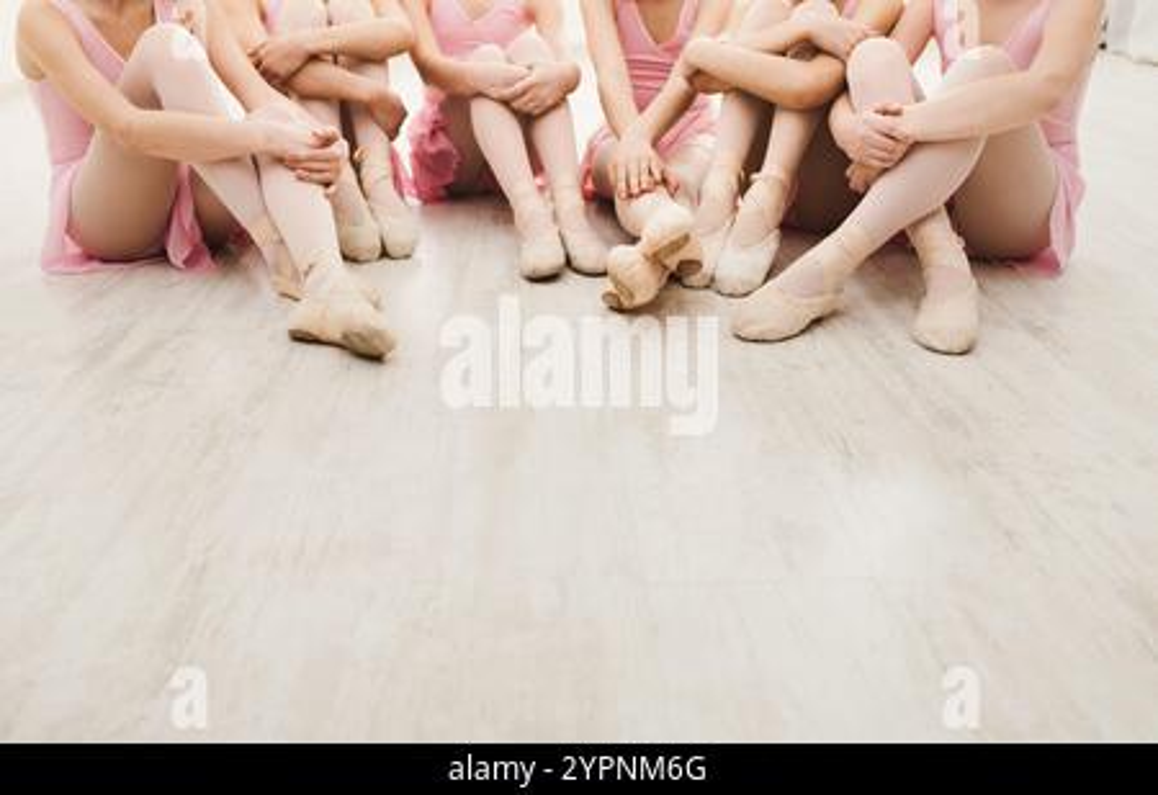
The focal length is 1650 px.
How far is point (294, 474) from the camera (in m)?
1.70
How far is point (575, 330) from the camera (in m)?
2.02
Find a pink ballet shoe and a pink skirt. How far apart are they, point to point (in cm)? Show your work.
Pink ballet shoe: at (338, 315), depth ≈ 194.6 cm
Pink skirt: at (81, 261), depth ≈ 222.1 cm
Difference across the image ≈ 39.6 cm
Depth difference = 222.1 - 194.6 = 27.5 cm
Total distance = √(difference across the image² + depth difference²) = √(39.6² + 27.5²) = 48.2 cm
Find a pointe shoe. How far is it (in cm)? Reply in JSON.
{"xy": [953, 302], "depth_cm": 200.3}
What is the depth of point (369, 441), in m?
1.76
